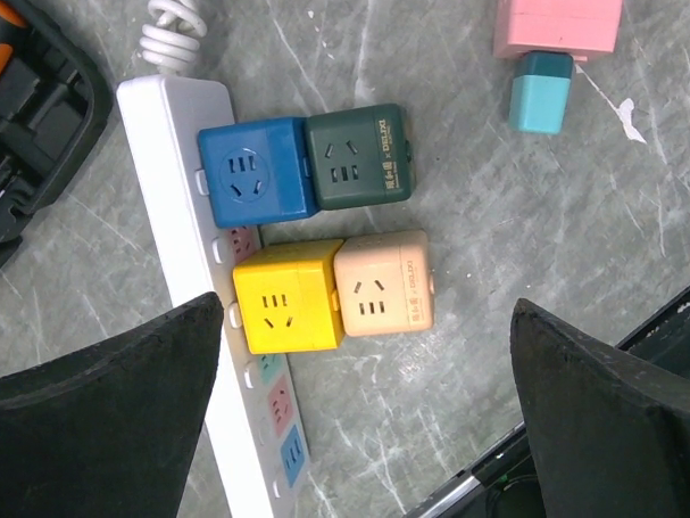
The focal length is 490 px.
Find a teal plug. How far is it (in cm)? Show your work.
Location: (542, 71)
Edge pixels: (532, 132), (547, 53)
Apparent size = sqrt((547 - 532)**2 + (132 - 53)**2) = 80 px
Actual size ~ 4.4 cm
Depth = focal length * actual size / apparent size = 490 * 4.4 / 80 = 26.9 cm
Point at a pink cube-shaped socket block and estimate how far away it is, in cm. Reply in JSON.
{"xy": [559, 6], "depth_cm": 26.1}
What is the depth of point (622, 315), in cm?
36.3
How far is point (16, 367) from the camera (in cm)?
39.7
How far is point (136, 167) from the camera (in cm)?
27.4
